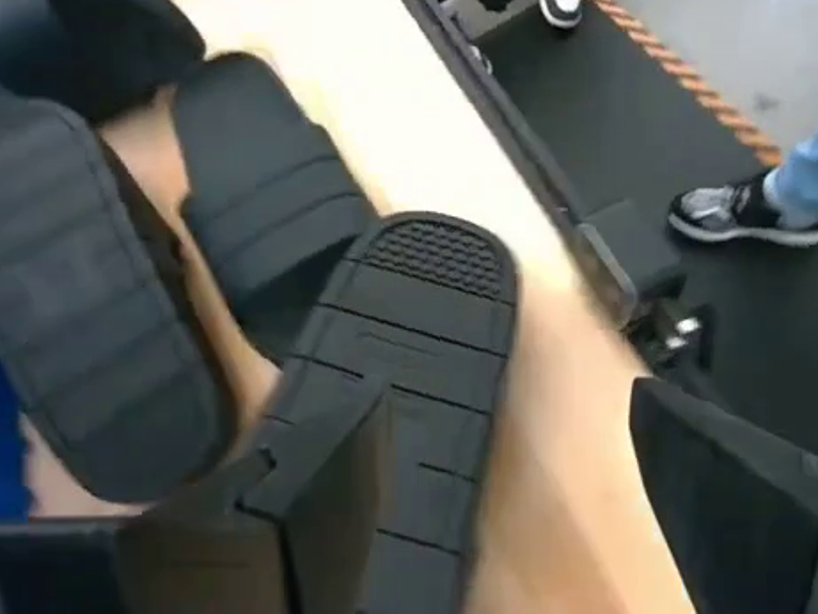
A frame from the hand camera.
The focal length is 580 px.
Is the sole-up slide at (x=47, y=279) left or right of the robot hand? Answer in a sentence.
In the photo, the sole-up slide at (x=47, y=279) is found to the left of the gripper.
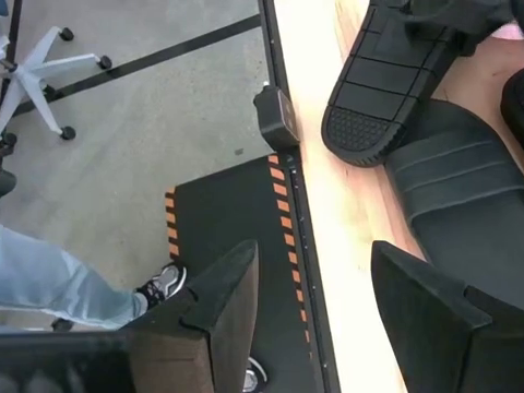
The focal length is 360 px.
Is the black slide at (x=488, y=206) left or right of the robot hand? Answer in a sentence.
In the photo, the black slide at (x=488, y=206) is found to the right of the gripper.
